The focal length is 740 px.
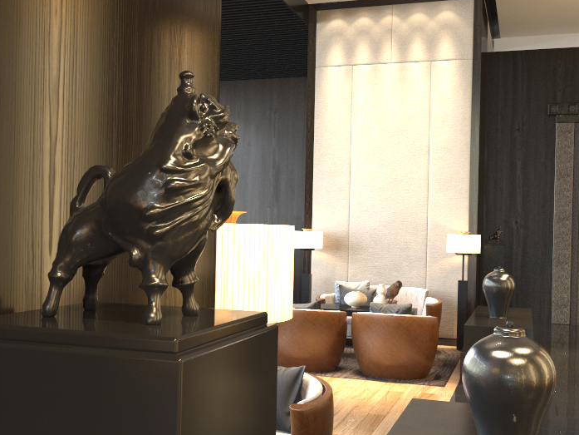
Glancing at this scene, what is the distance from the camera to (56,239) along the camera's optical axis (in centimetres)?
89

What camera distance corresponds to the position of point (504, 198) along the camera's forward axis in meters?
11.5

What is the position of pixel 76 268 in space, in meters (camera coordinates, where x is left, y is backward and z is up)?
(0.21, -0.70, -0.05)

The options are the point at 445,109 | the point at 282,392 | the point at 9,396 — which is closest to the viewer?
the point at 9,396

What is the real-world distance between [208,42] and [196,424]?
0.87 m

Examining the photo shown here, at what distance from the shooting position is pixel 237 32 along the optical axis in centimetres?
988

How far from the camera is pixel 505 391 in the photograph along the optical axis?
239 centimetres

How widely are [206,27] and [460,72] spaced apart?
311 inches

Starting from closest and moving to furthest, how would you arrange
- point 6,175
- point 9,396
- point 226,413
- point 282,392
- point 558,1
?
point 9,396
point 226,413
point 6,175
point 282,392
point 558,1

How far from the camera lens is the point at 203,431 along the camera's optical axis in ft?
2.01

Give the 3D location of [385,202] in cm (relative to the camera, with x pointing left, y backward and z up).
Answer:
(-117, -901, 18)

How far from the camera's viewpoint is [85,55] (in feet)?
3.11

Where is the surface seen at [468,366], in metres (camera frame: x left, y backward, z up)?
(-0.61, -2.49, -0.50)

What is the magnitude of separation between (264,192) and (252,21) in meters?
3.97

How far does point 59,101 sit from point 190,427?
1.58ft

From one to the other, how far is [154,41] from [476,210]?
26.0 feet

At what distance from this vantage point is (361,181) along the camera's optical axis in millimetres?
9110

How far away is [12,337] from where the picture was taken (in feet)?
2.07

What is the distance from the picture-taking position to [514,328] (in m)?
2.49

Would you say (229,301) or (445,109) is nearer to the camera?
(229,301)

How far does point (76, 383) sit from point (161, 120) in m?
0.25

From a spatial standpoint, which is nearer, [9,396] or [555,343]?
[9,396]

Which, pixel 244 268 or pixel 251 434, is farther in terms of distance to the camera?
pixel 244 268
